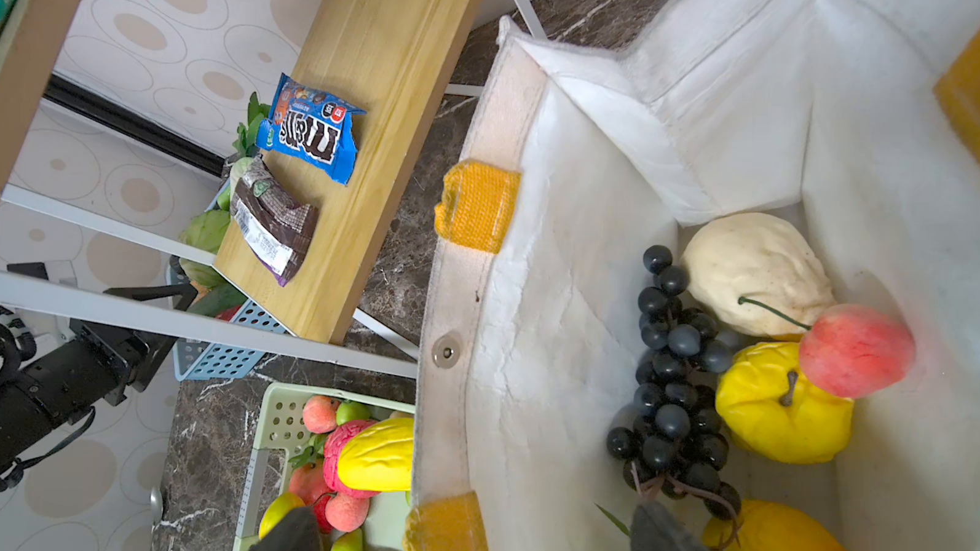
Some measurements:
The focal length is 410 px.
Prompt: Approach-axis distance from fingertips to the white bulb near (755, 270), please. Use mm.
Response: Estimated 153mm.

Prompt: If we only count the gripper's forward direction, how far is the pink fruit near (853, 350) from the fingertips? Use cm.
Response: Looks like 9.0cm.

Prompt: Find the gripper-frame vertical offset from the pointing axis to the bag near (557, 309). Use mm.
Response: It's 34mm down in the gripper's frame.

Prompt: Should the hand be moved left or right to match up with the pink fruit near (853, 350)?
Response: That's right.

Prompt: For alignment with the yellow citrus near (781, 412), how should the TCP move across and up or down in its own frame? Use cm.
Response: Move 16.7cm right and 6.7cm down.

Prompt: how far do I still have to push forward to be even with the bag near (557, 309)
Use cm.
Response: That'd be 15.7cm.

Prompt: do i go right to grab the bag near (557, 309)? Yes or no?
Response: yes

